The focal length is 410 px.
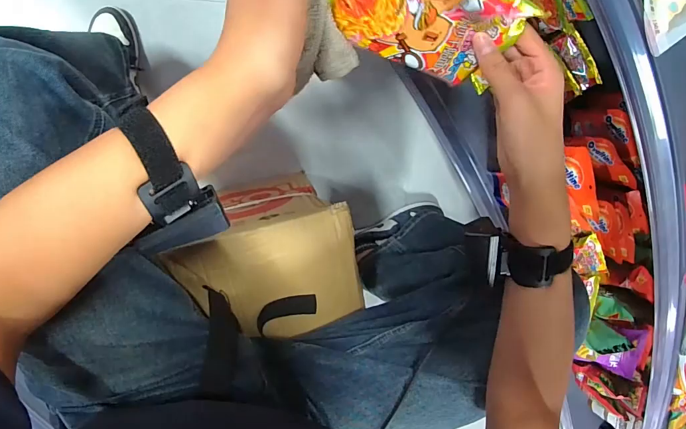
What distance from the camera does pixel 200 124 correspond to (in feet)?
0.719

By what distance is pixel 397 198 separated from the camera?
895 millimetres

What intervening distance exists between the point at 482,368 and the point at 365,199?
501mm

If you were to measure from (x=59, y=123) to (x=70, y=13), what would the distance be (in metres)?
0.542

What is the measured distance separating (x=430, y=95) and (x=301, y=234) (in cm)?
35.4

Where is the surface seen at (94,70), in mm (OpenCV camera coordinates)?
(-290, -168, 393)

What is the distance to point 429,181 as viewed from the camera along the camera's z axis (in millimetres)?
921

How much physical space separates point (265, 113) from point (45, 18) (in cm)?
67.4

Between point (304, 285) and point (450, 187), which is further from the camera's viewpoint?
point (450, 187)

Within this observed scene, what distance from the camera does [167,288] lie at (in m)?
0.365

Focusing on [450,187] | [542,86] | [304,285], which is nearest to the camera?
[542,86]

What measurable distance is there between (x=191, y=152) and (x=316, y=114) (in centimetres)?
57.6

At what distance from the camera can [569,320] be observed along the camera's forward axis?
0.330 metres

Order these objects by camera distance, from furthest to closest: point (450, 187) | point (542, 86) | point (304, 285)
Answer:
point (450, 187) > point (304, 285) > point (542, 86)

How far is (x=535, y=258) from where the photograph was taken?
32.0 cm

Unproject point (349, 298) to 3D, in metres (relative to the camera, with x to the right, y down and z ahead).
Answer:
(0.012, 0.116, 0.560)

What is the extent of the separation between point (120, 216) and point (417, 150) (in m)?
0.759

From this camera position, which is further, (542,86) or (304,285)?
(304,285)

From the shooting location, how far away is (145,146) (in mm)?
210

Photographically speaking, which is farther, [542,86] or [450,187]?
[450,187]

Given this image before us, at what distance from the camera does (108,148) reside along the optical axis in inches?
7.89

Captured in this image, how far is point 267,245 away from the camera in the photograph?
508mm

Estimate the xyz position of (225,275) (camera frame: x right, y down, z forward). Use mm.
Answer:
(-149, 81, 506)
